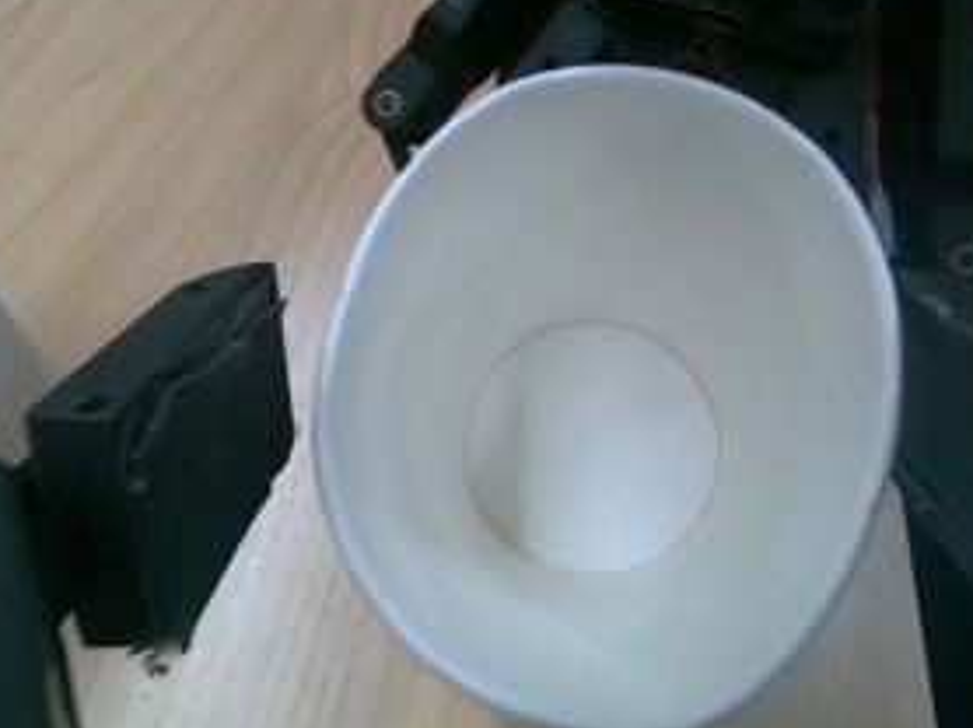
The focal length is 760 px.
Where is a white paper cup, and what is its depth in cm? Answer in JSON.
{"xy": [607, 400], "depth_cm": 12.6}
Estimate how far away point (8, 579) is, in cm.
5.7
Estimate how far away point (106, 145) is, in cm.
29.9
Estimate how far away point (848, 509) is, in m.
0.08
